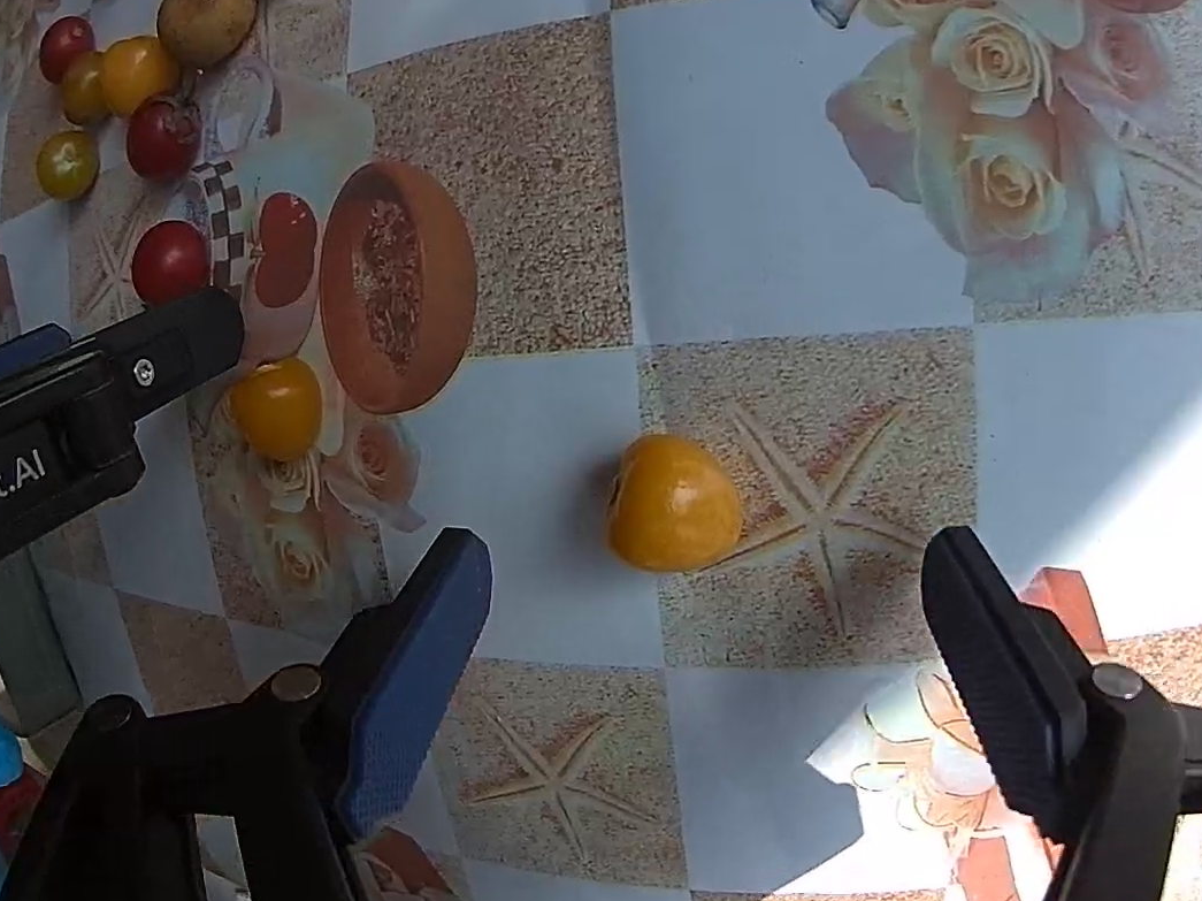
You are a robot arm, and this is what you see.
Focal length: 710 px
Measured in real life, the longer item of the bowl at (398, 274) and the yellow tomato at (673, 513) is the bowl.
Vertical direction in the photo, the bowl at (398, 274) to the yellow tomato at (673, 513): down.
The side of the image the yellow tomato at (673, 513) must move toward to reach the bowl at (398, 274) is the left.
